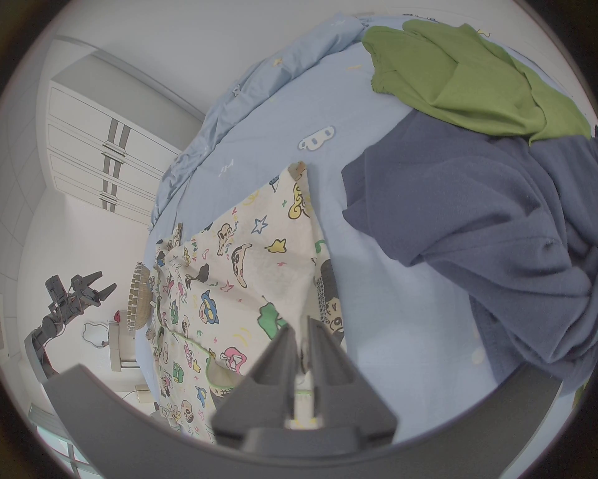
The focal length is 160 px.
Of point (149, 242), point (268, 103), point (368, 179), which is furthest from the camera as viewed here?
point (149, 242)

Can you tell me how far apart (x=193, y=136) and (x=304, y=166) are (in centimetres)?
150.1

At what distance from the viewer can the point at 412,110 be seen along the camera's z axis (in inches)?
4.52

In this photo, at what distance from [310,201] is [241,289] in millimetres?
118

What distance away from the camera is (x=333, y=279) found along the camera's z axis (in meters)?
0.12

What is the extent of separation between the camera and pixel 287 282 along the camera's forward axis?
0.11m

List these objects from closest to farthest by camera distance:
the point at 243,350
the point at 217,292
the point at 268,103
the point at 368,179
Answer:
1. the point at 368,179
2. the point at 243,350
3. the point at 217,292
4. the point at 268,103

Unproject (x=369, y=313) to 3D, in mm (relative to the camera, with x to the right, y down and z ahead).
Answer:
(48, 49, 98)

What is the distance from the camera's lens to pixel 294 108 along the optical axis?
242 millimetres

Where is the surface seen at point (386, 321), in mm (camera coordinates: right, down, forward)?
(57, 53, 90)

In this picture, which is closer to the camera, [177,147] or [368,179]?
[368,179]

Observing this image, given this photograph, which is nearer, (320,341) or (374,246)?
(320,341)

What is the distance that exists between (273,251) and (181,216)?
453 mm

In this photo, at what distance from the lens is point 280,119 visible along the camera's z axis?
25.5cm

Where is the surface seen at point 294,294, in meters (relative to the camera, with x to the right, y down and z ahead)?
(-0.003, 0.035, 0.101)

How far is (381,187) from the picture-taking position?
3.88 inches

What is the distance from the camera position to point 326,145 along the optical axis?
0.17m

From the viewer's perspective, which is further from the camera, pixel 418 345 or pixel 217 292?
pixel 217 292

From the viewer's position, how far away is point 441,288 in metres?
0.08

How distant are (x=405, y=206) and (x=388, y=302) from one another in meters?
0.06

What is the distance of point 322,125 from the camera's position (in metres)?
0.18

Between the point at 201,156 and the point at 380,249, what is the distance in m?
0.66

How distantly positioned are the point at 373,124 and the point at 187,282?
33.5 cm
